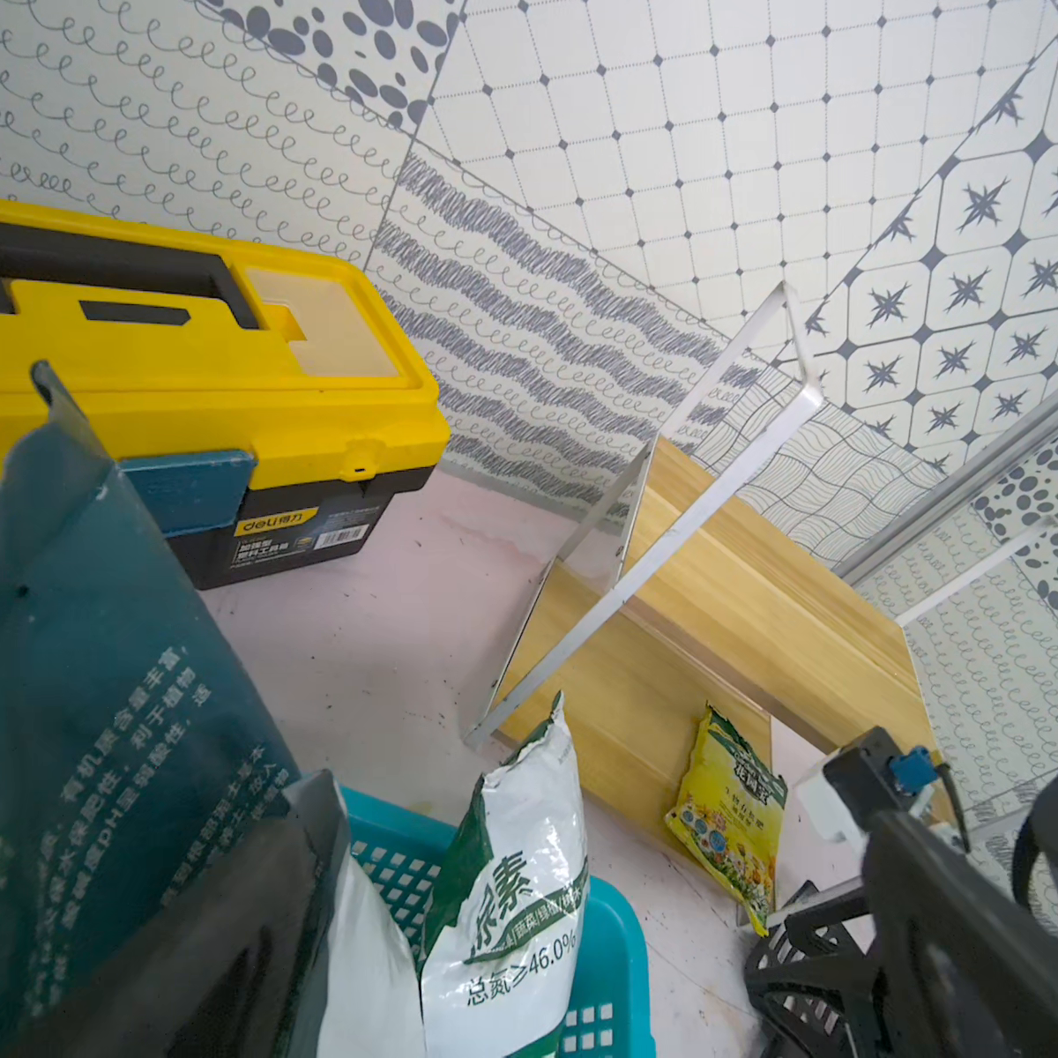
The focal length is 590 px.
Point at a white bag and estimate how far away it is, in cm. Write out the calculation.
Location: (506, 909)
Edges: (442, 866), (587, 891)
Apparent size = sqrt((587 - 442)^2 + (891 - 866)^2) = 147 px
True size: about 7.0 cm
Depth = focal length * true size / apparent size = 590 * 7.0 / 147 = 28.1 cm
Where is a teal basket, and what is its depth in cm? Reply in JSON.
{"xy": [400, 843], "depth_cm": 30.4}
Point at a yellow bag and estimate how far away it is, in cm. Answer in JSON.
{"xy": [730, 809], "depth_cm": 50.3}
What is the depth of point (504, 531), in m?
0.65
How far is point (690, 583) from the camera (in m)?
0.40
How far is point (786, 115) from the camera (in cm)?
49.6
